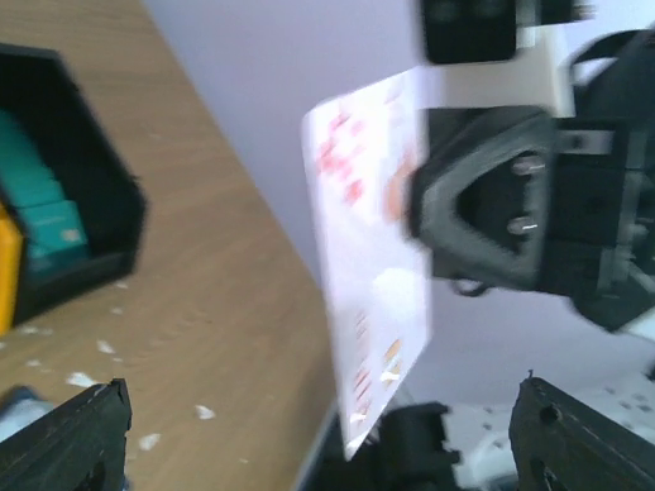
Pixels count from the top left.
point <302, 409> vs point <369, 341> nearer:
Point <369, 341>
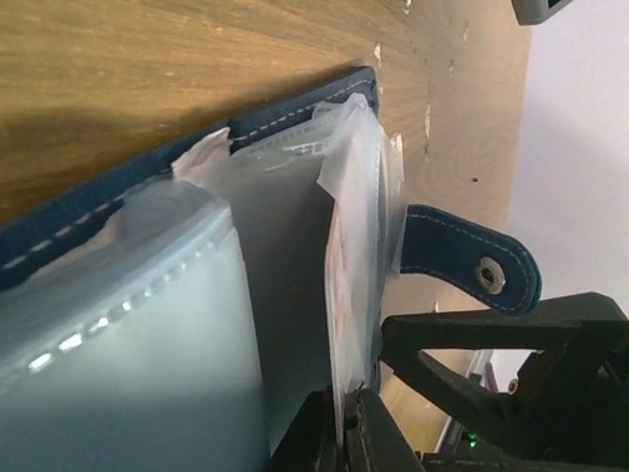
point <549, 329> vs point <303, 335> nearer:
Point <303, 335>
